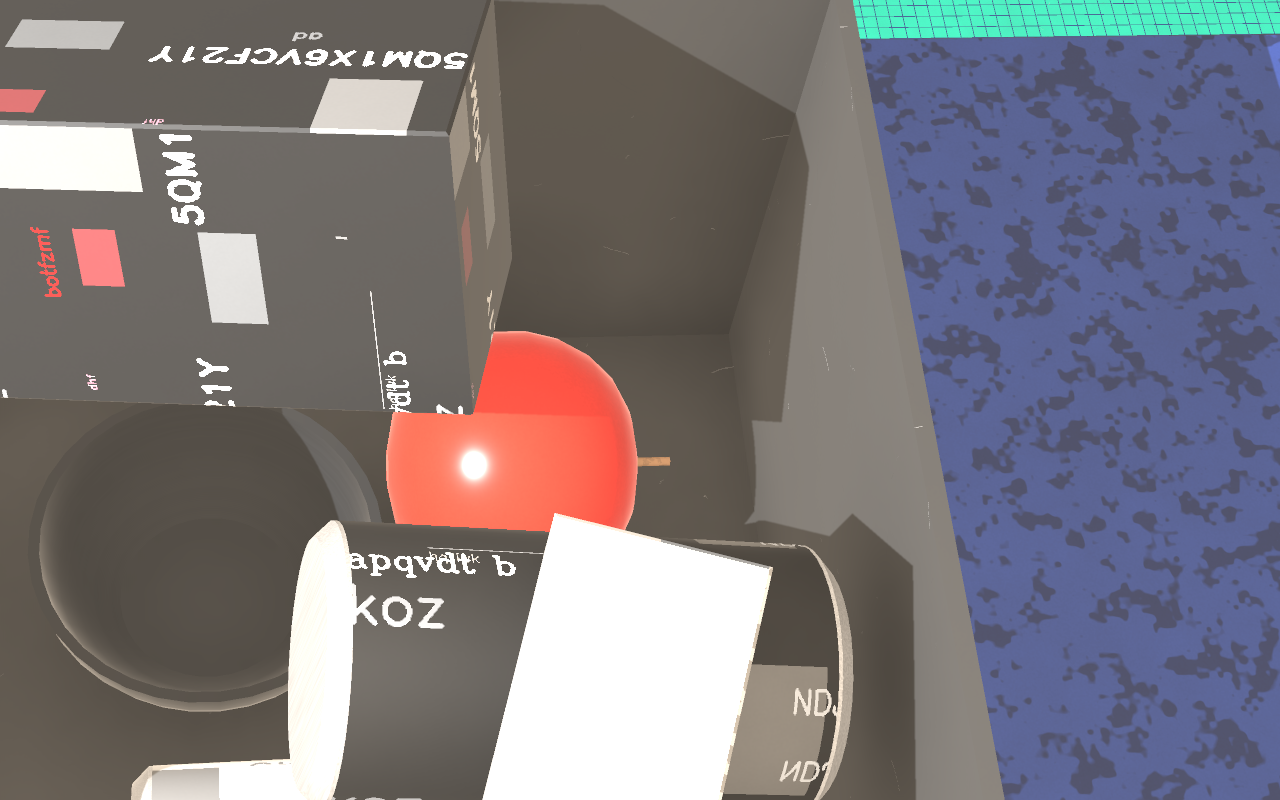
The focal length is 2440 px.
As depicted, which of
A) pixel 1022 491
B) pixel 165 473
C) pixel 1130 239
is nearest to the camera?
pixel 165 473

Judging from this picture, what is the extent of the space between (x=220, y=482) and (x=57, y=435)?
0.177ft

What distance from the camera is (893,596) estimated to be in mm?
586

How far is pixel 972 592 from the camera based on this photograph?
2.424 feet

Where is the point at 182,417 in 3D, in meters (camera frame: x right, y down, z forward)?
(-0.130, 0.005, 0.695)

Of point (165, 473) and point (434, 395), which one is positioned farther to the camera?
point (165, 473)

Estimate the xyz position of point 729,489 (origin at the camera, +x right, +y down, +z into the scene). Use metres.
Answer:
(0.027, 0.027, 0.743)

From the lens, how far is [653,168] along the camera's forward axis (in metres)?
0.689

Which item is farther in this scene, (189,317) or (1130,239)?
(1130,239)

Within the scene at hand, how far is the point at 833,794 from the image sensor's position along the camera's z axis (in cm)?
65.0

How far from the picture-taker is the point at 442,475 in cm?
65.9

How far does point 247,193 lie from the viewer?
1.789 ft

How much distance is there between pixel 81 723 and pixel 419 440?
0.124 meters

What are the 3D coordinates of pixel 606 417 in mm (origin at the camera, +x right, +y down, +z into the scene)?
(-9, 5, 671)

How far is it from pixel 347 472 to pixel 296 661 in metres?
0.121

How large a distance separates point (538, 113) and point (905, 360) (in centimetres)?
14.3

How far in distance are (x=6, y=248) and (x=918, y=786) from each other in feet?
0.802

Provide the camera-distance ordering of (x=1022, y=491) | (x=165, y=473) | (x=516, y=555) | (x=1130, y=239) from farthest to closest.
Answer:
(x=1130, y=239) → (x=1022, y=491) → (x=165, y=473) → (x=516, y=555)

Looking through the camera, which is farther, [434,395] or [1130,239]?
[1130,239]

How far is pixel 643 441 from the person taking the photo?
29.42 inches

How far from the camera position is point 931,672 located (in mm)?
556

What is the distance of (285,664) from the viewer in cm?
68.3

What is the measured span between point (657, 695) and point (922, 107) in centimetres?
37.0
